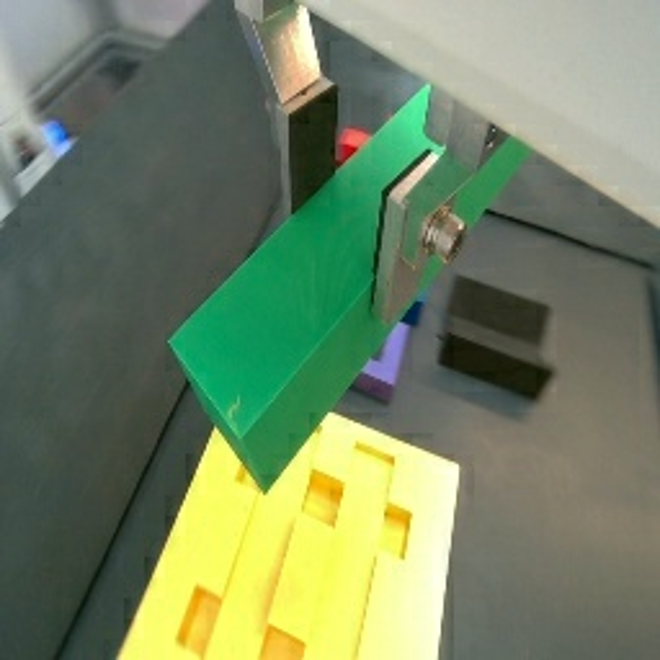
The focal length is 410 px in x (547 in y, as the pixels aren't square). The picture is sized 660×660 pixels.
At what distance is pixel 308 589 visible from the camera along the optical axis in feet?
1.072

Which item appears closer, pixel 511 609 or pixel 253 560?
pixel 253 560

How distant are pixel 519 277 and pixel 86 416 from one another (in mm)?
542

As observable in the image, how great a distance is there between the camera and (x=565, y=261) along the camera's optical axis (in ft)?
1.882

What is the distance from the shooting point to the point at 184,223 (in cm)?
48.9

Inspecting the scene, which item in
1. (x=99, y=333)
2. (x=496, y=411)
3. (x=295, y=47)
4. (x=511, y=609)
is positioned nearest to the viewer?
(x=295, y=47)

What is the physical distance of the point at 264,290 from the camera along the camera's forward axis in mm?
145

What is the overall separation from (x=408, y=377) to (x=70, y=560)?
368mm

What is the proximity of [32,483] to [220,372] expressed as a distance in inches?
12.45

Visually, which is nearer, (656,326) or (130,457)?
(130,457)

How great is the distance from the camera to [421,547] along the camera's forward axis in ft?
1.127

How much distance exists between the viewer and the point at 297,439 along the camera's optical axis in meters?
0.152

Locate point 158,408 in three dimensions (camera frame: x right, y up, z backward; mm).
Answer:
(-177, -62, -436)

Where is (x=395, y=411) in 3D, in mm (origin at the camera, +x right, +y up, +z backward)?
(84, -67, -461)

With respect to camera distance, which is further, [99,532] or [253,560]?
[99,532]

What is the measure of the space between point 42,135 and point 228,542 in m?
0.430

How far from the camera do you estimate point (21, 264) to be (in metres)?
0.358

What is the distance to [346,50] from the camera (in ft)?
2.088

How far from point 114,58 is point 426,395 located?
0.859 m

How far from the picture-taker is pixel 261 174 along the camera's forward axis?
1.961ft

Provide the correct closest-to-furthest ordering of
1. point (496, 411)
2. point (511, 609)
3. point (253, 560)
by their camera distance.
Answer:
point (253, 560), point (511, 609), point (496, 411)

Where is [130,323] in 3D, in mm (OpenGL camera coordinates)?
(-203, 7, -424)

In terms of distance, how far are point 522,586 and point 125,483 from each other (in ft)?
1.288
